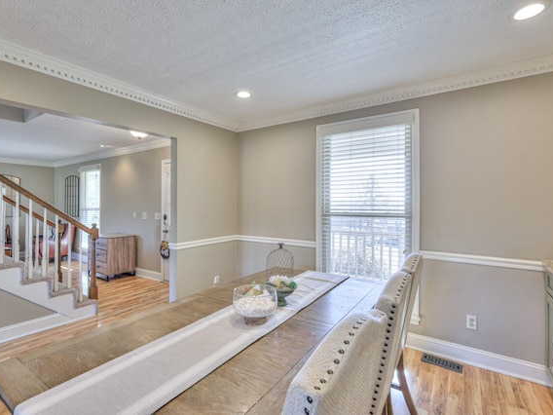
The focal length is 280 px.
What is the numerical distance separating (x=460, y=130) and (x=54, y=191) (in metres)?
8.73

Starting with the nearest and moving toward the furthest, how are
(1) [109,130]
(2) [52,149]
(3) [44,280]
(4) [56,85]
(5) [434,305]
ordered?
(4) [56,85]
(5) [434,305]
(3) [44,280]
(1) [109,130]
(2) [52,149]

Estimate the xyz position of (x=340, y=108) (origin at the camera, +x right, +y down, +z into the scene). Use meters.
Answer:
(0.68, -1.05, 3.03)

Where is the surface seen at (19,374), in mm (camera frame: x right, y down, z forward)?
(-876, 570, 952)

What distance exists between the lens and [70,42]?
1.84 metres

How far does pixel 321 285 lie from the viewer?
2028mm

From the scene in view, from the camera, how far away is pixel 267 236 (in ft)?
11.8

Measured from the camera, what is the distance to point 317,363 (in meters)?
0.53

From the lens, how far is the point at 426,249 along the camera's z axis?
2.57m

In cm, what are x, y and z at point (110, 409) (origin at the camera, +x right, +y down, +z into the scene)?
(-46, 56, 78)

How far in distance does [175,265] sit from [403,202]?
2422 millimetres

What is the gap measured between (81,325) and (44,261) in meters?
0.84

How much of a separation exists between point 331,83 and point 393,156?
0.91 meters

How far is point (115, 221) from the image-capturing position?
5.64 m

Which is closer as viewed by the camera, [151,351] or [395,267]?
[151,351]

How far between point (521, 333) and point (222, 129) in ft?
11.6

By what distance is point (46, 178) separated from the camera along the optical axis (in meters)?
7.12

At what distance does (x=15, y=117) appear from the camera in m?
3.41

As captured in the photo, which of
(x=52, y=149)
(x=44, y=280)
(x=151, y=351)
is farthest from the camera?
(x=52, y=149)

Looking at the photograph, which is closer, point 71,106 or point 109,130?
point 71,106

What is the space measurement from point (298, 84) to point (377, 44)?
0.80m

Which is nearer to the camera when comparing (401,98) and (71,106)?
(71,106)

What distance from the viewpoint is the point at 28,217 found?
121 inches
